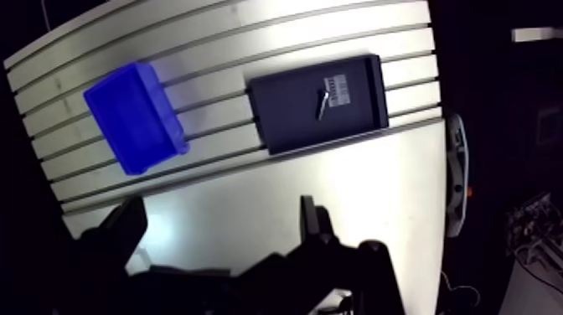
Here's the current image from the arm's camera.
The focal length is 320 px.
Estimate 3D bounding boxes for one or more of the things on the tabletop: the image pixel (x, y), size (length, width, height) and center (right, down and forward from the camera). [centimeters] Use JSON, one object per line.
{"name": "blue plastic bin", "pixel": [131, 108], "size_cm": [17.1, 11.5, 7.3], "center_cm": [-22.8, -6.7, 47.3]}

